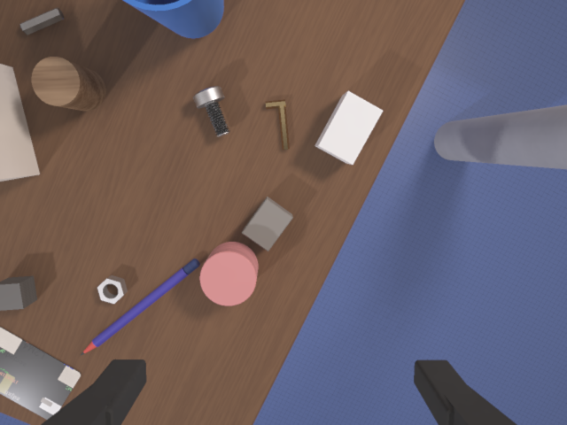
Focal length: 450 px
Which of the bolt at column 213, row 108 or the spot at column 498, row 308 is the shorter distance from the camera? Answer: The bolt at column 213, row 108.
How far is the bolt at column 213, row 108 to the nut at column 107, row 294? Answer: 17.8 cm.
Estimate the camera's range to the pen at column 143, row 305. Answer: 37.2 cm.
How far back from the lens is the cylinder at column 229, row 274? Answer: 33.9 cm.
What's the camera depth reading for the nut at column 107, row 294? Answer: 37.3 cm.
How much distance separates the camera from the block at column 267, row 224? Answer: 35.3 cm.
How much distance separates the camera from the hex key at column 282, row 120? Answer: 35.4 cm.
The spot at column 414, row 356 or the spot at column 308, row 261: which one is nearer the camera? Answer: The spot at column 308, row 261.
